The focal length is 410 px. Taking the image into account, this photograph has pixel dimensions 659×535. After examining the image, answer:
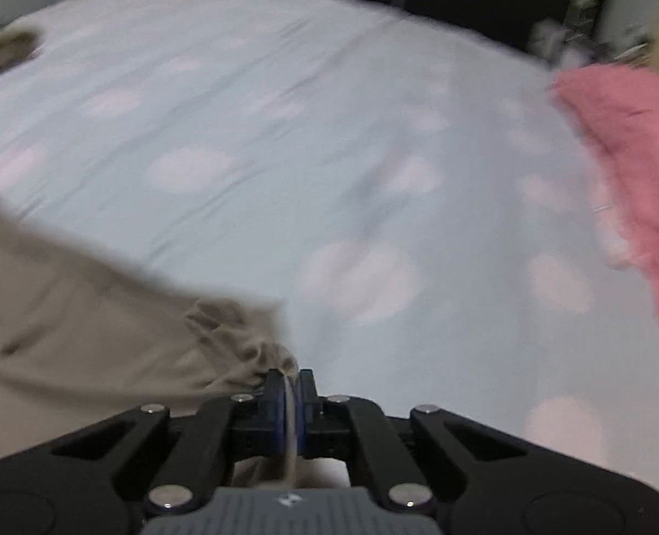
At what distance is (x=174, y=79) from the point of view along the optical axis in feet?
1.460

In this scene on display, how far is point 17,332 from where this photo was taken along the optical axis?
7.14 inches

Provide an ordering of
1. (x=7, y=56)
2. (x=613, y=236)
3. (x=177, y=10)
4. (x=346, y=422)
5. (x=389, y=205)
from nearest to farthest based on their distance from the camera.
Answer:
(x=346, y=422), (x=389, y=205), (x=613, y=236), (x=7, y=56), (x=177, y=10)

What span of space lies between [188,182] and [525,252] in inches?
11.22

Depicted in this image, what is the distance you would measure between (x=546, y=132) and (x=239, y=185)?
1.677 feet

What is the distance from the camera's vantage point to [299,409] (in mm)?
101

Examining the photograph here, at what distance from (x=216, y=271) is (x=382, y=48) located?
2.080 ft

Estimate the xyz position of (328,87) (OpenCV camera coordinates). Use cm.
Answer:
(0.2, -23.1, 48.8)

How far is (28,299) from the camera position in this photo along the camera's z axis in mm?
199

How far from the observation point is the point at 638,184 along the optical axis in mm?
410

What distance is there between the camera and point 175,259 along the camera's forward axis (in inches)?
9.66

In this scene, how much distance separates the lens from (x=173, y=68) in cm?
47.3

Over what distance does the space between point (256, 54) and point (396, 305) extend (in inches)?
18.73

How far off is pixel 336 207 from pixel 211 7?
2.609 ft

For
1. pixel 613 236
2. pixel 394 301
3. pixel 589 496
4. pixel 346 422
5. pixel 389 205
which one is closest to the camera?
pixel 589 496

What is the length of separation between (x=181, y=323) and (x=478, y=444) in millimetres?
163

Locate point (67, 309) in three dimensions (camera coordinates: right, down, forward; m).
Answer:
(-0.152, 0.024, 0.201)

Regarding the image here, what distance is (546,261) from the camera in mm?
318

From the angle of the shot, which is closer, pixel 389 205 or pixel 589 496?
pixel 589 496

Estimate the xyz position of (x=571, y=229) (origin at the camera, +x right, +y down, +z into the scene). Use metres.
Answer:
(0.250, -0.041, 0.366)

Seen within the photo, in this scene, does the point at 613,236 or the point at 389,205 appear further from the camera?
the point at 613,236

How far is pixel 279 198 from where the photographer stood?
1.005 feet
